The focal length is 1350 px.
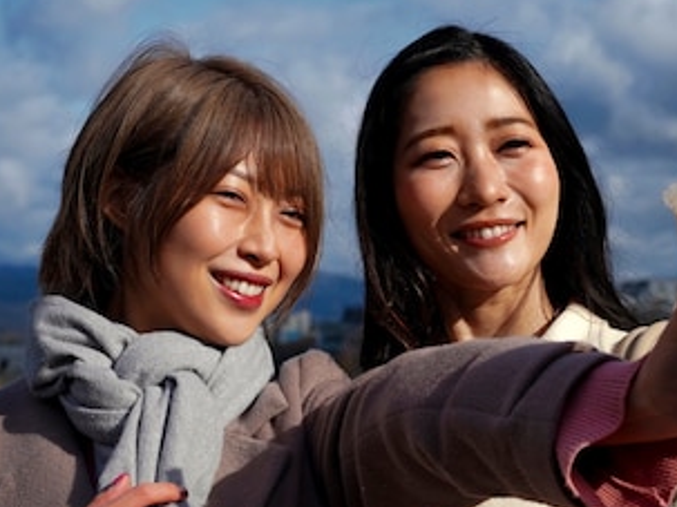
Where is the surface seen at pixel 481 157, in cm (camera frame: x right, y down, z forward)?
(22, -15, 212)

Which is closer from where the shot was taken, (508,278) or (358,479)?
(358,479)

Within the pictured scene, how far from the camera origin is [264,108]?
1.75 m

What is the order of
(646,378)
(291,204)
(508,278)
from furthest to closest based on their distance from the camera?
(508,278) > (291,204) > (646,378)

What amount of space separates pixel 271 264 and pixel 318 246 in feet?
0.33

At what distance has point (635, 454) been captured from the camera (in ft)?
4.30

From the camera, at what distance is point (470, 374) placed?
1408 millimetres

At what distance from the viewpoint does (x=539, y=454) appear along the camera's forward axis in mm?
1276

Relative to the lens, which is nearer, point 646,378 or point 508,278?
point 646,378

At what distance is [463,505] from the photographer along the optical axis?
1523 mm

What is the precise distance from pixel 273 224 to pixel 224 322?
5.5 inches

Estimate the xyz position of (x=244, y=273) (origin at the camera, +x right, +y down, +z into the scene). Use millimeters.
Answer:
(-118, 26, 1705)

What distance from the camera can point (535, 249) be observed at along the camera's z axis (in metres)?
2.13

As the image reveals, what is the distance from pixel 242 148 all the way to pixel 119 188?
0.19 metres

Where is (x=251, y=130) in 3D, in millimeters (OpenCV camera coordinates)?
(-109, -154, 1720)

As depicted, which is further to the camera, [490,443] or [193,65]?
[193,65]

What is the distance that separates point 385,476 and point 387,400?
3.6 inches

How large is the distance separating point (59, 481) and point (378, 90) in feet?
3.14

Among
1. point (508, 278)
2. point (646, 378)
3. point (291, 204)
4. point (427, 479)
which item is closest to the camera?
point (646, 378)

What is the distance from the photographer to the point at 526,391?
1327 mm

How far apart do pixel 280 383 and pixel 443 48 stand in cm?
72

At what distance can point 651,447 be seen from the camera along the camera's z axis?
1.31 metres

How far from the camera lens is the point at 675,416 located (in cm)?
123
